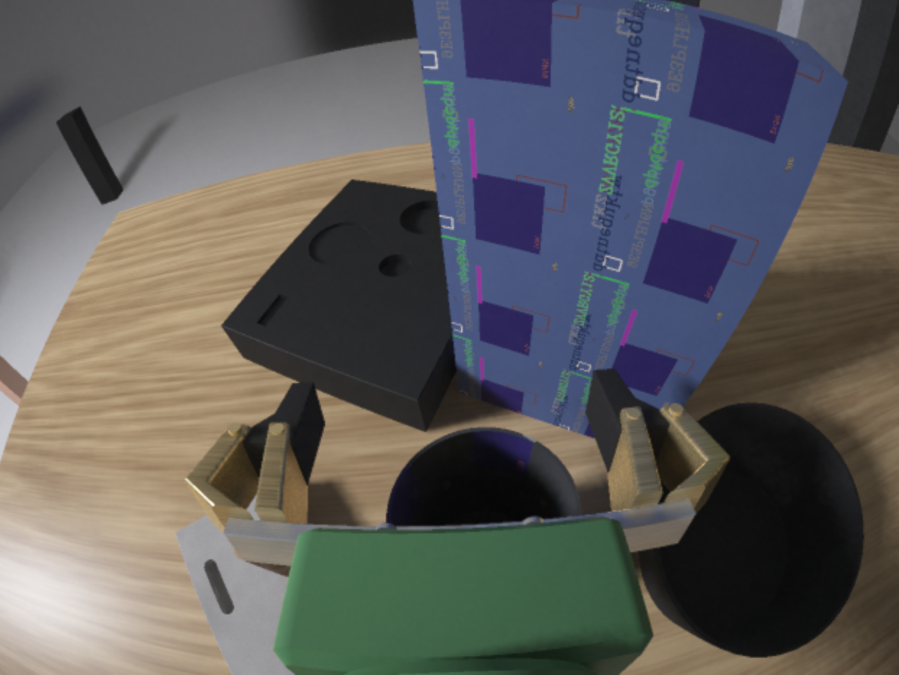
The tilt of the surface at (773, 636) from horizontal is 77°.
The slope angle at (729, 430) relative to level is 78°.
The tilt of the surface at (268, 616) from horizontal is 0°.
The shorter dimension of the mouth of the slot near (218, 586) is 0.8cm.
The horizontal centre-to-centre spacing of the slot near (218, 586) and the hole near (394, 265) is 21.5cm.
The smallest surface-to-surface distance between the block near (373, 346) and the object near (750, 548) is 12.0cm.
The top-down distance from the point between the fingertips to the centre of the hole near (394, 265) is 13.7cm.
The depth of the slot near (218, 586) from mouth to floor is 0.5cm.
